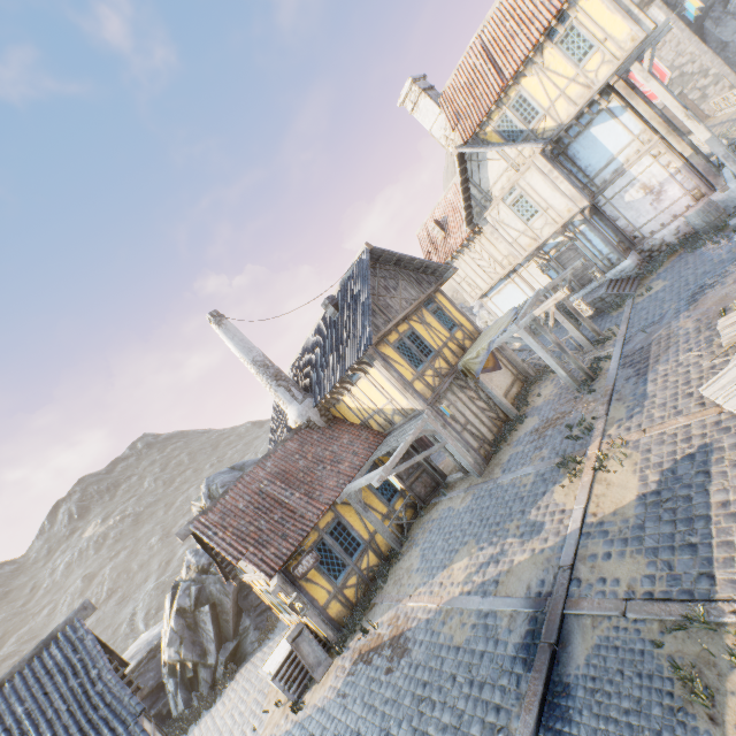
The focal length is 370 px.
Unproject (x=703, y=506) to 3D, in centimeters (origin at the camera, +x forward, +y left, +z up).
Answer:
(582, -531, -219)

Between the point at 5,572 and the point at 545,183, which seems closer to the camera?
the point at 545,183

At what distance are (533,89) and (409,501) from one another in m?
17.5

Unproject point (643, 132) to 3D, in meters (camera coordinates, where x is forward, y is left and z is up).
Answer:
(14.48, -10.84, 9.26)

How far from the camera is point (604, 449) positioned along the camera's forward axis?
28.8ft

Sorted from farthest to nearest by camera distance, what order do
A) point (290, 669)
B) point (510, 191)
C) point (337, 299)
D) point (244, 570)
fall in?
point (510, 191) > point (337, 299) > point (244, 570) > point (290, 669)

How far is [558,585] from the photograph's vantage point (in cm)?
665

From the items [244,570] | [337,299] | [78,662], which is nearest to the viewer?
[78,662]

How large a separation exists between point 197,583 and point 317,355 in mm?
12880

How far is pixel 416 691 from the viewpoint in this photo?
7.32 m

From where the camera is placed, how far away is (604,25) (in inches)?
519

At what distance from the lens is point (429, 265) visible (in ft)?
51.9

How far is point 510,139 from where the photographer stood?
16562 millimetres

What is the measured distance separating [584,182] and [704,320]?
9546mm

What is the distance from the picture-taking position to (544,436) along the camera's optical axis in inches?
454

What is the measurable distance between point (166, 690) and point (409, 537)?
15.3 meters

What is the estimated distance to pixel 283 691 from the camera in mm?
10562

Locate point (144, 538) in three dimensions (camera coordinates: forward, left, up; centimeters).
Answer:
(6738, 4095, -3127)

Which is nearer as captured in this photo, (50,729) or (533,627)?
(533,627)

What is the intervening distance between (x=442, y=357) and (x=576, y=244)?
8.95 meters

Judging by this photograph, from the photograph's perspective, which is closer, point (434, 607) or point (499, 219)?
point (434, 607)

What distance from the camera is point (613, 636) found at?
5348 mm

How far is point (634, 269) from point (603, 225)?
2.46 m
